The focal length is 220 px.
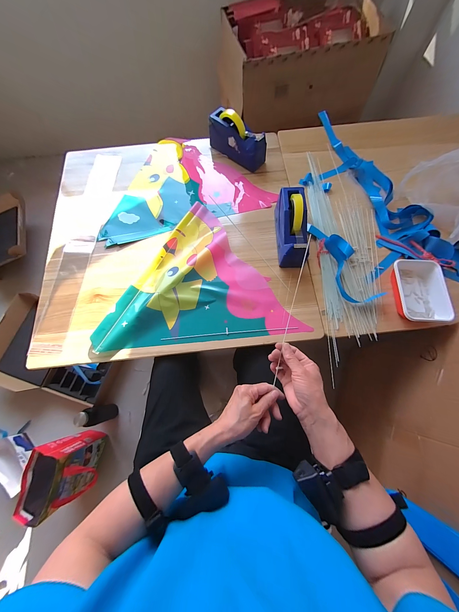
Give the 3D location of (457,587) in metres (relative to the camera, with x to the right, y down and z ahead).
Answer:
(0.362, 0.446, 0.345)

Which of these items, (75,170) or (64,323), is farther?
(75,170)

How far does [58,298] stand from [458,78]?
174.1 cm

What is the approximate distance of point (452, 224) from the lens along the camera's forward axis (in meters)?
0.62

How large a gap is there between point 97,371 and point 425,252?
4.328 feet

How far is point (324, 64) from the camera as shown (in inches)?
33.44

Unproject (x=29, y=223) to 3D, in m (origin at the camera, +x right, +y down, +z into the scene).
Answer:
(-1.086, -0.446, 1.184)

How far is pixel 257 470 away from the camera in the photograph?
39.2cm

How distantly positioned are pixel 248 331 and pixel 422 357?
47.9 centimetres

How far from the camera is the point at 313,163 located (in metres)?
0.75

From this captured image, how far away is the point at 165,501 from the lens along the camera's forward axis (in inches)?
11.44

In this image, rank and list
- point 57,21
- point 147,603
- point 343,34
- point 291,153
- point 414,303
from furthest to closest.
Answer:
point 57,21, point 343,34, point 291,153, point 414,303, point 147,603

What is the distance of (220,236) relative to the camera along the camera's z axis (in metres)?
0.65

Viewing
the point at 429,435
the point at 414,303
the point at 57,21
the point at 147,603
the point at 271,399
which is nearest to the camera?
the point at 147,603

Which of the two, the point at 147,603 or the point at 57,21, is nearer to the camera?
the point at 147,603

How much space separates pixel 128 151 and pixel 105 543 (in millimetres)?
1020

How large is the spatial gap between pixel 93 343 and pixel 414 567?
674mm

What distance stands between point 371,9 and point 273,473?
1674mm

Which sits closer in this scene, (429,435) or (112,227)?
(429,435)

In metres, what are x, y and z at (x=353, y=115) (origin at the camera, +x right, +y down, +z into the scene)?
(0.600, -0.921, 1.053)

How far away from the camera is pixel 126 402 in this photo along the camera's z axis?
39.60 inches

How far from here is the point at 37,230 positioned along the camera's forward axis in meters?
1.21

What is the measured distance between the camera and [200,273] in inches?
24.18
